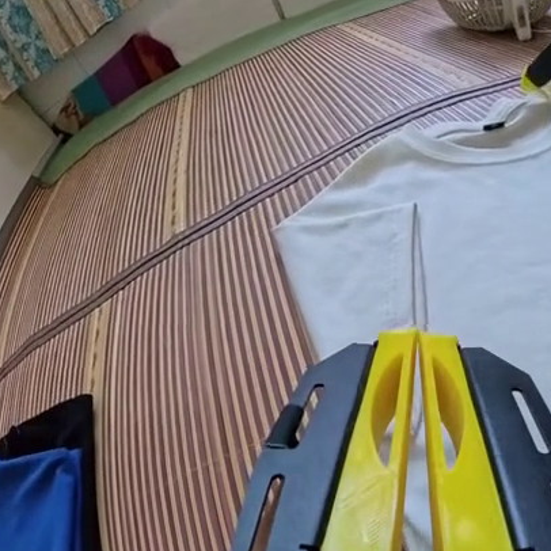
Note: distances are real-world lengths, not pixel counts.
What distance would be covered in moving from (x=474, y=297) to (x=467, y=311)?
18 millimetres

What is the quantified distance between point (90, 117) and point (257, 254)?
1807 millimetres

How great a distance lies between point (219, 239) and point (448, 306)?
428 mm

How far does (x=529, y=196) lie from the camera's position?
1.316ft

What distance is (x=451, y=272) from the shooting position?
386 mm

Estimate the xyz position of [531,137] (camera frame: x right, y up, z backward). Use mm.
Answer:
(355, 221, -462)

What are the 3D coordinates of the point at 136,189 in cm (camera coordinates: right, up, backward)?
(-37.7, 23.0, -101.9)

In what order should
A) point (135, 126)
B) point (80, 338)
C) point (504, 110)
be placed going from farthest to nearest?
point (135, 126), point (80, 338), point (504, 110)

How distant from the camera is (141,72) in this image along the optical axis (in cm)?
181.0

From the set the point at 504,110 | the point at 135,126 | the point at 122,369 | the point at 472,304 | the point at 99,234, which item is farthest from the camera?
the point at 135,126

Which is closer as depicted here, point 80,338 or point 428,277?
point 428,277

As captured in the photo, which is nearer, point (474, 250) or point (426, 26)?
point (474, 250)

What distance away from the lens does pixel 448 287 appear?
0.38m

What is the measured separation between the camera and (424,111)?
24.97 inches

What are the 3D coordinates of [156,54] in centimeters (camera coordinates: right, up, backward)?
(-64.9, 107.7, -177.2)

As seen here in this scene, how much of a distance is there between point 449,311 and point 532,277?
9.9cm

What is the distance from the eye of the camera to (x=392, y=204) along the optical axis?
489 millimetres

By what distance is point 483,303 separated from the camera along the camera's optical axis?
0.34 meters

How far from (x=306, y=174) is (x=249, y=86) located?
0.67 meters

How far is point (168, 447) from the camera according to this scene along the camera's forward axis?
1.511 feet

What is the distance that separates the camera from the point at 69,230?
109.7cm

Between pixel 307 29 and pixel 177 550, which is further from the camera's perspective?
pixel 307 29

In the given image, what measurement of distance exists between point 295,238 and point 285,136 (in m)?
0.38
